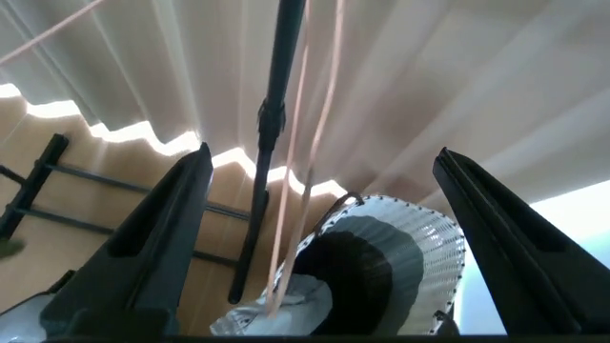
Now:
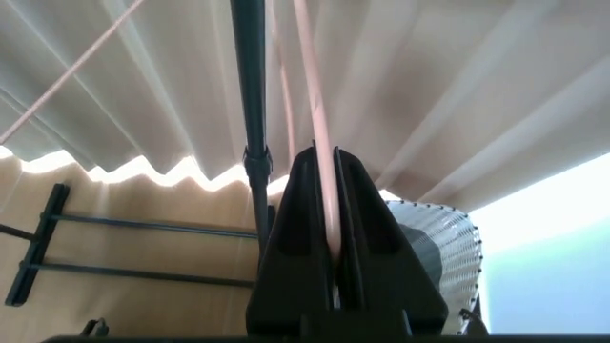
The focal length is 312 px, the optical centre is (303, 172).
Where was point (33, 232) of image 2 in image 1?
[26, 177]
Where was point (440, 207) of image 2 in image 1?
[431, 211]
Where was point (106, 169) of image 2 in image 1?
[109, 127]
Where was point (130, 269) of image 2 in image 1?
[116, 229]
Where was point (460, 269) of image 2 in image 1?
[441, 274]
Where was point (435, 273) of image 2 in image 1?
[412, 279]
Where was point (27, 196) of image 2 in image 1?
[25, 141]
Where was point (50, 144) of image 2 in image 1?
[60, 93]
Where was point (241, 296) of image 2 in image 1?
[222, 274]
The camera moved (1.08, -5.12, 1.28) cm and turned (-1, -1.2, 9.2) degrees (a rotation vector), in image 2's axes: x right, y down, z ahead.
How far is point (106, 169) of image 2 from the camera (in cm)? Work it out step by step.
Match in image 1: (109, 127)
Lens distortion: small
Corrected for the turn = (109, 127) rotated by (1, 1.2, -9.2) degrees = (113, 153)
Parallax in y = 153 - 169 = -16 px
Pixels from centre = 153 - 172 = -19 px
Depth = (focal length × move down - pixels from centre × move ahead) / parallax = (312 × (-5.12) - (-19) × 1.28) / (-16) = (-1597.44 - (-24.32)) / (-16) = -1573.12 / (-16) = 98.3 cm
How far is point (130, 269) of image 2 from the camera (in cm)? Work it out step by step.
Match in image 1: (116, 229)
Lens distortion: small
Corrected for the turn = (116, 229) rotated by (1, 1.2, -9.2) degrees = (136, 251)
Parallax in y = 251 - 269 = -18 px
Pixels from centre = 251 - 172 = 79 px
Depth = (focal length × move down - pixels from centre × move ahead) / parallax = (312 × (-5.12) - 79 × 1.28) / (-18) = (-1597.44 - 101.12) / (-18) = -1698.56 / (-18) = 94.4 cm
